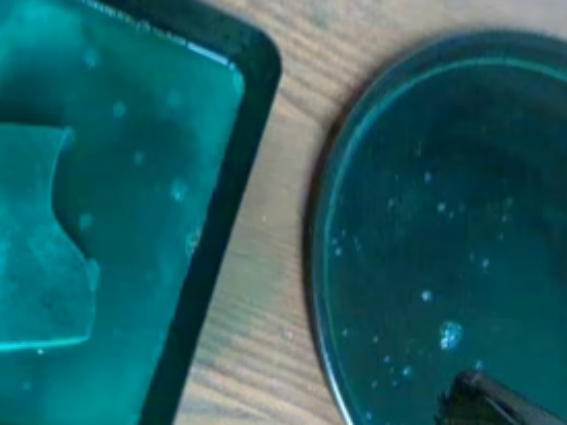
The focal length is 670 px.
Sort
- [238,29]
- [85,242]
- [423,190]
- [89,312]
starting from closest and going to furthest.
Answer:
[89,312], [85,242], [238,29], [423,190]

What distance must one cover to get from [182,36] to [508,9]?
26.8cm

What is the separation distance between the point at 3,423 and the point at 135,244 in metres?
0.117

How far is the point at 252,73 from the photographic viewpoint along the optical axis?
41.5 centimetres

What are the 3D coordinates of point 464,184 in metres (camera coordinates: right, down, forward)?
(0.118, -0.019, 0.478)

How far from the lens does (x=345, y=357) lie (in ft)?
1.359

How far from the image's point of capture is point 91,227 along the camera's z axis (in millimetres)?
365

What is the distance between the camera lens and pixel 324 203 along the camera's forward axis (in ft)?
1.374

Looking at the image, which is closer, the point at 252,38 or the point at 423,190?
the point at 252,38

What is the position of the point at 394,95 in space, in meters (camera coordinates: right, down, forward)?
(0.072, -0.078, 0.466)

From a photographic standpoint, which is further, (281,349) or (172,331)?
(281,349)

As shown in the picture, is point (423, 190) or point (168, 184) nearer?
point (168, 184)

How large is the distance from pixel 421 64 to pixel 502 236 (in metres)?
0.126

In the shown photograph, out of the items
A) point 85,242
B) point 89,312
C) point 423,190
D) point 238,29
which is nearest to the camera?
point 89,312

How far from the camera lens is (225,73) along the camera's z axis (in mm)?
419

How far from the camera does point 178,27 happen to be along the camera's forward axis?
401mm

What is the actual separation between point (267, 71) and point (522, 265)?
21.9cm

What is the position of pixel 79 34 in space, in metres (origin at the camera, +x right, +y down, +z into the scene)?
(-0.122, -0.107, 0.382)

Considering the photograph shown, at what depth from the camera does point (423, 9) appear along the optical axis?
0.503m

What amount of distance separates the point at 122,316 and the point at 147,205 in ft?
0.212

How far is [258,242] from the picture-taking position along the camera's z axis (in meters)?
0.410

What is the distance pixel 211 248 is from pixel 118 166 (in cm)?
7.1

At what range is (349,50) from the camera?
1.535 feet
